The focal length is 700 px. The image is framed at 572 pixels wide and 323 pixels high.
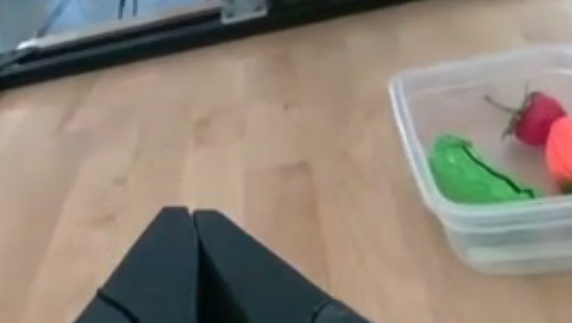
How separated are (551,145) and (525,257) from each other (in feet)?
0.291

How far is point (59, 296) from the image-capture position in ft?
1.384

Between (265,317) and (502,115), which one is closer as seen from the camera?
(265,317)

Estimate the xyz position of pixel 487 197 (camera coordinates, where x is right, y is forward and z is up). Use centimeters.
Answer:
(10.1, 39.6, -1.8)

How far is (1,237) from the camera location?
1.612 feet

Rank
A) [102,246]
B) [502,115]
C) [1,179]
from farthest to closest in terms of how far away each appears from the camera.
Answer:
[1,179], [502,115], [102,246]

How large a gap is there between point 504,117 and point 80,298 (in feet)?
0.992

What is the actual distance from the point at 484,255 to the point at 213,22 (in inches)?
18.98

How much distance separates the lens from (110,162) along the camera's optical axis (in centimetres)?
56.4

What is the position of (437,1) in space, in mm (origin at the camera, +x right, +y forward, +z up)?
(147, 742, 163)

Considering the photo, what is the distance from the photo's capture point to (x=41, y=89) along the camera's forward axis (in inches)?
29.68

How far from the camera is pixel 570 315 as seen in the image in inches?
13.93

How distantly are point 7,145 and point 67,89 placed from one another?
0.407 feet

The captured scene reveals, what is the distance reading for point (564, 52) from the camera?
481 mm

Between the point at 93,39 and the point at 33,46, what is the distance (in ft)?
0.277

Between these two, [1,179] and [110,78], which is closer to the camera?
[1,179]

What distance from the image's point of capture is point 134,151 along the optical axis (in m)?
0.577

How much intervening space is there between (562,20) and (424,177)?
1.090 ft

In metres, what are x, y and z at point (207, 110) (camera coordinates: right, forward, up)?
(-0.072, 0.617, 0.045)

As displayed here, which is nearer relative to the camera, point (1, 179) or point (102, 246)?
point (102, 246)

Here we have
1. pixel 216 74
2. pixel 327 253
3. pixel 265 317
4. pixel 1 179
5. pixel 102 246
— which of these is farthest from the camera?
pixel 216 74

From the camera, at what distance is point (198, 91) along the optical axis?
66.1 cm

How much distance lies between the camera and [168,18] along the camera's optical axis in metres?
0.826
